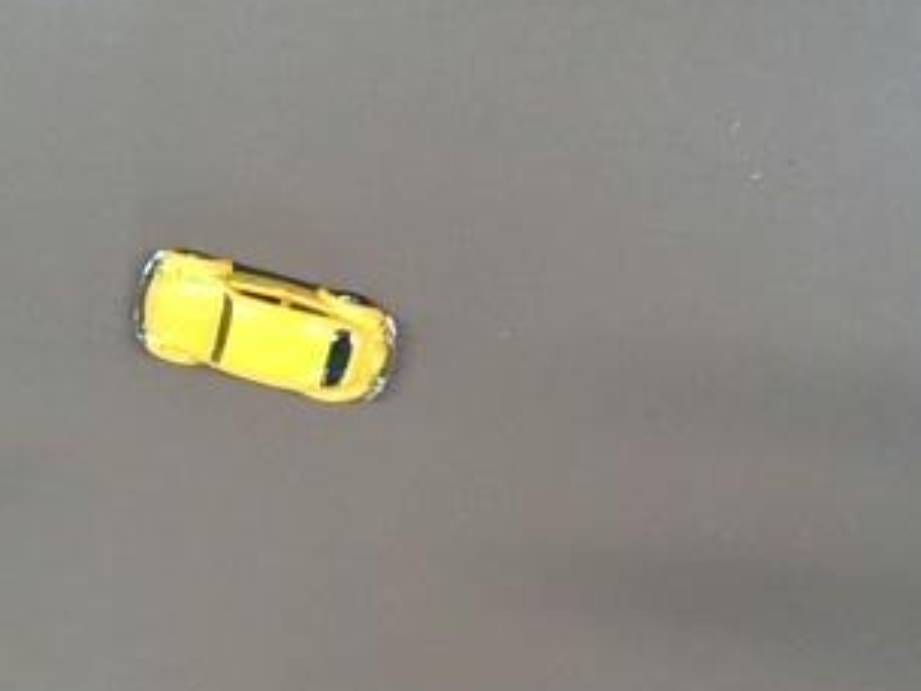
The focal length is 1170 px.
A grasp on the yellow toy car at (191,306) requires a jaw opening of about 4.6 centimeters.
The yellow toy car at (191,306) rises 3.4 centimeters from the table.
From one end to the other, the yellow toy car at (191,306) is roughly 11.1 centimeters.
